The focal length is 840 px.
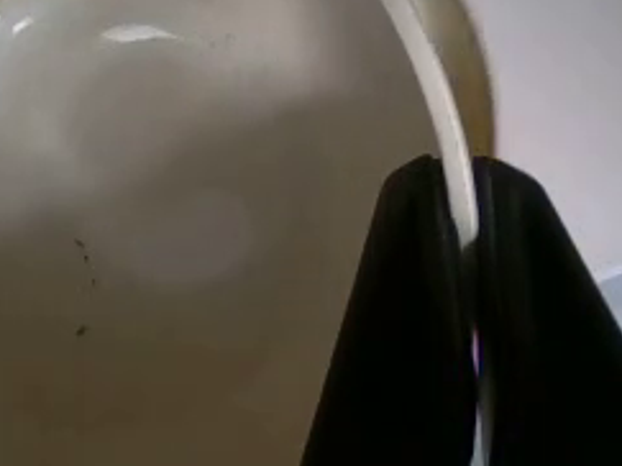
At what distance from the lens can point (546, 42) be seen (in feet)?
0.707

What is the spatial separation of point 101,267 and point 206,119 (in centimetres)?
4.4

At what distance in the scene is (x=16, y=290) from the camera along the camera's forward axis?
0.205m

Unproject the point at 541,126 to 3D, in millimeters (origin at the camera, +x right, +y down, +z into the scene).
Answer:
(61, -28, 216)

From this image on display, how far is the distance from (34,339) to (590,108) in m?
0.148

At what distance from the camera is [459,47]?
22.9 centimetres

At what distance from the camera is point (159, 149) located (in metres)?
0.198

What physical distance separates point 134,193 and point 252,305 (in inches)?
1.50

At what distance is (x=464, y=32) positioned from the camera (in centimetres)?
22.4

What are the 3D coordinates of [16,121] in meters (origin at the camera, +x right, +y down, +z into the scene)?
(-0.067, -0.026, 0.201)

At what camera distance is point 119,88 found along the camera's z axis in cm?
19.6

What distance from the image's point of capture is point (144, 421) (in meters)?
0.199

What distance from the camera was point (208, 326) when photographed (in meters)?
0.200

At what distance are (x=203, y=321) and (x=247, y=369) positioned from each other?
0.015 m

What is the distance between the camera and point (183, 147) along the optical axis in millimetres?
196

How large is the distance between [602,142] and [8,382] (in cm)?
15.6

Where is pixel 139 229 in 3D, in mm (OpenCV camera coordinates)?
(-39, -1, 202)
